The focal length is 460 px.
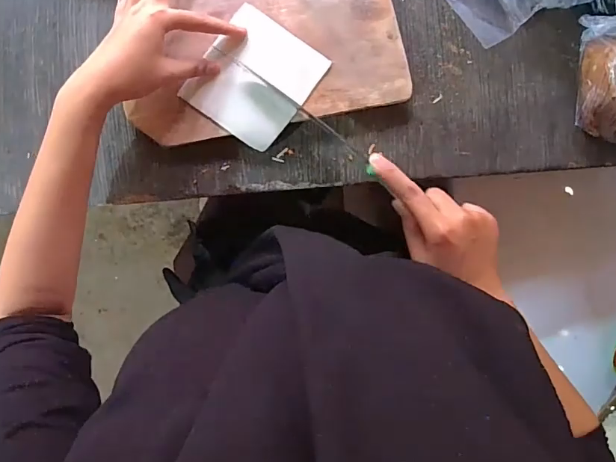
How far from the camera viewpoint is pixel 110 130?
1.318 feet

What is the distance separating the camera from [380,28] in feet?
1.301

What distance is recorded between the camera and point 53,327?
317mm

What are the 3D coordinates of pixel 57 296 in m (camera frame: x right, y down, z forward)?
(-0.203, 0.058, 0.334)

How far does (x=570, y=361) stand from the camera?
0.598 metres

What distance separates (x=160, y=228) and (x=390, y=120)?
1048mm

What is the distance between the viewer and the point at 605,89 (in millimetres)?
397

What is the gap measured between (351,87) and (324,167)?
79 mm

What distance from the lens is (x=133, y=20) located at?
1.057ft

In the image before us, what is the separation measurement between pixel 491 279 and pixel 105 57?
364 mm

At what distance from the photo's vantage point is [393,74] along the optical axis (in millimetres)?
407

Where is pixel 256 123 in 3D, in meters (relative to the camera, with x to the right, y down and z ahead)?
(-0.045, -0.095, 0.400)

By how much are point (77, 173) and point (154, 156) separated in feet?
0.323

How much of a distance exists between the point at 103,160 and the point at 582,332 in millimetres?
683

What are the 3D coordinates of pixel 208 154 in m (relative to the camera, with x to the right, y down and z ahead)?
(-0.091, -0.070, 0.410)

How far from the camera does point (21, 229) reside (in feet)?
1.025

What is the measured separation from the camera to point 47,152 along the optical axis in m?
0.310
